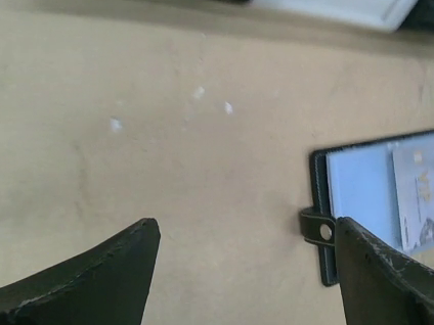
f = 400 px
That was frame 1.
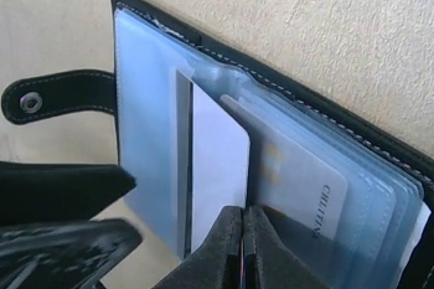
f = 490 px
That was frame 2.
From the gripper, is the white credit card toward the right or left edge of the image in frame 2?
Right

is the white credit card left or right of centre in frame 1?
Right

